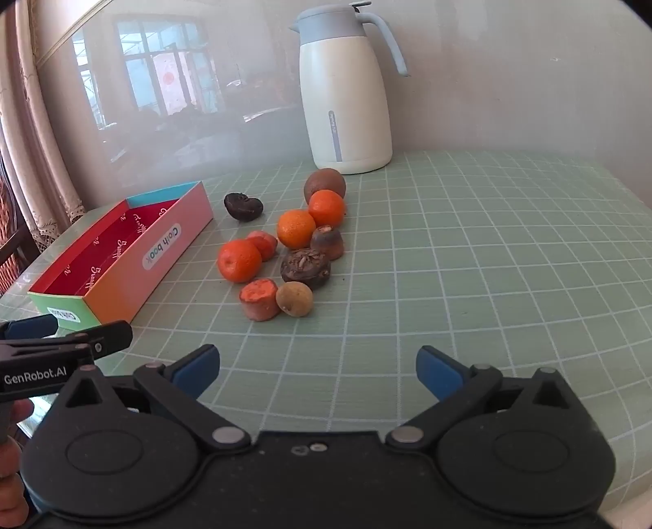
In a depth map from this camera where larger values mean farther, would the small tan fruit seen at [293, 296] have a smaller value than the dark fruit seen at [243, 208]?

Yes

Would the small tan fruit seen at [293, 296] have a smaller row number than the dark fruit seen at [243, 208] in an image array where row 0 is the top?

No

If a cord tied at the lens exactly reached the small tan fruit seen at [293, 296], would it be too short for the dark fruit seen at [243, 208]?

Yes

